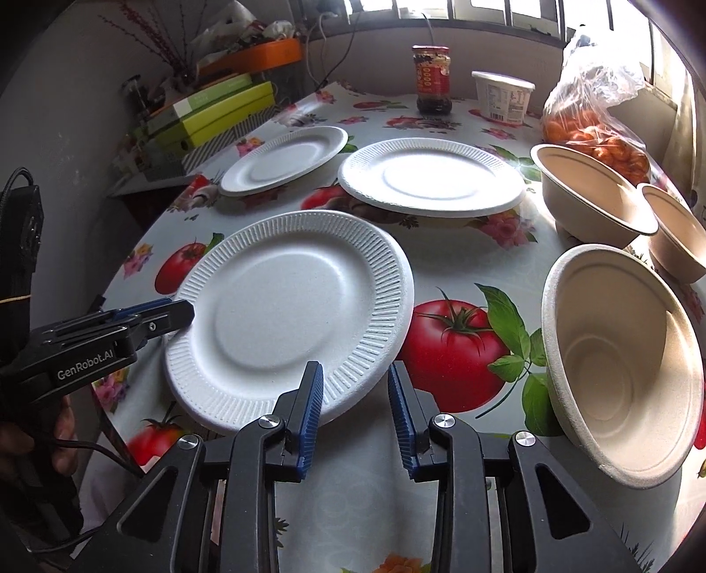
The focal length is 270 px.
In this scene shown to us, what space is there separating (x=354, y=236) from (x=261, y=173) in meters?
0.211

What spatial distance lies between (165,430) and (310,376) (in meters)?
0.118

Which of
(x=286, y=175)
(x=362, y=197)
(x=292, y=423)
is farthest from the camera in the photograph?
(x=286, y=175)

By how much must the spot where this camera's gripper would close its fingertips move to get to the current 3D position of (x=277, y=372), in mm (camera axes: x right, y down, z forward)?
(-43, 4, 15)

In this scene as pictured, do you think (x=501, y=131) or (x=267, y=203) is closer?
(x=267, y=203)

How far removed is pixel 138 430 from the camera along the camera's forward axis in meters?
0.129

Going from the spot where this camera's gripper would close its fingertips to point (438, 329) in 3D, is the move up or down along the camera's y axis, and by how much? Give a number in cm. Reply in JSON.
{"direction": "up", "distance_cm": 2.0}

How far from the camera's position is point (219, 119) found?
0.431 meters

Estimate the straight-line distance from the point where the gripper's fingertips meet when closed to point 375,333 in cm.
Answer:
2.3

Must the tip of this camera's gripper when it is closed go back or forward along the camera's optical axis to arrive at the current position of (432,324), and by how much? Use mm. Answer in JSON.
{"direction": "forward", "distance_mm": 20}

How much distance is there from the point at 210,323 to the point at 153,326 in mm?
45

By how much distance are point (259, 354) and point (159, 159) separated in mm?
635

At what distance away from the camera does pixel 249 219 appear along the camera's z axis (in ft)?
0.820

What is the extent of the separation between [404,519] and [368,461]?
0.112ft

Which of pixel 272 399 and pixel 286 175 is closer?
pixel 272 399

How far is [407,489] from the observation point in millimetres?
99

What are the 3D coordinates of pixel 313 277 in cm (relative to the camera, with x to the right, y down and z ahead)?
(-2.6, -1.5, 18.0)

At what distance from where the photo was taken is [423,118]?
37.7cm

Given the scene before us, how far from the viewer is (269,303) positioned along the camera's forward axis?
0.573ft

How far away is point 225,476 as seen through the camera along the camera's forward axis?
0.063 m

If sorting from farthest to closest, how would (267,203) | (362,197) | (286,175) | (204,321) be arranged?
1. (286,175)
2. (267,203)
3. (362,197)
4. (204,321)

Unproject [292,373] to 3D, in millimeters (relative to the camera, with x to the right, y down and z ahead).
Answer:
(-32, 40, 141)

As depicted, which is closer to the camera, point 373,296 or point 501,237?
point 373,296

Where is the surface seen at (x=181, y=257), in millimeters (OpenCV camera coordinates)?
(-177, -43, 237)

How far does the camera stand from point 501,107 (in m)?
0.324

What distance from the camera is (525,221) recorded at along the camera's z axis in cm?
18.7

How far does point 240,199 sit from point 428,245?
221 mm
